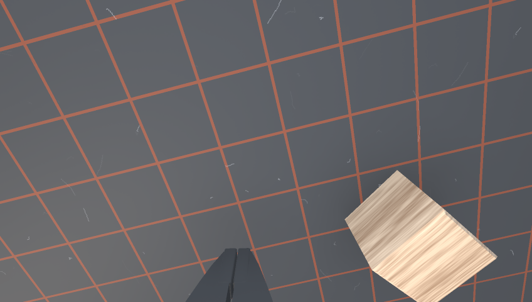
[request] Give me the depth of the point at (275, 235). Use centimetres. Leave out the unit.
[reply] 15.1
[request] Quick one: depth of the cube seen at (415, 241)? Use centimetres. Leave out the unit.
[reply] 10.8
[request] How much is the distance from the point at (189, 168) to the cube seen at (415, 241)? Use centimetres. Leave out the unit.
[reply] 10.7
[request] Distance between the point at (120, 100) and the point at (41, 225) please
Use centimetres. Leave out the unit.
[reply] 8.5
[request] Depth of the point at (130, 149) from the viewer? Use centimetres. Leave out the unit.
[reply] 12.9
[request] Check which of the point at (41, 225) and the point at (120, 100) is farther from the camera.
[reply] point at (41, 225)
